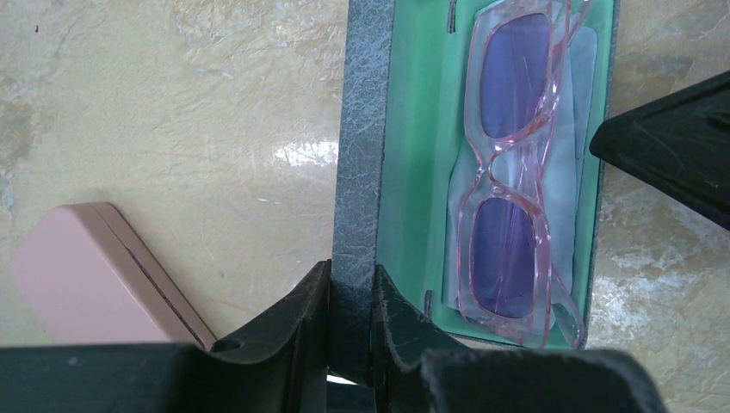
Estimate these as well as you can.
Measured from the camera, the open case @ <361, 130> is 11.5 cm away.
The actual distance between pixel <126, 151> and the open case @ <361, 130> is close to 19.2 cm.
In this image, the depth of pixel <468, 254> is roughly 15.8 cm.
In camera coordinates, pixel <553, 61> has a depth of 15.1 cm.
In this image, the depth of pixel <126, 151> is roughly 23.1 cm.
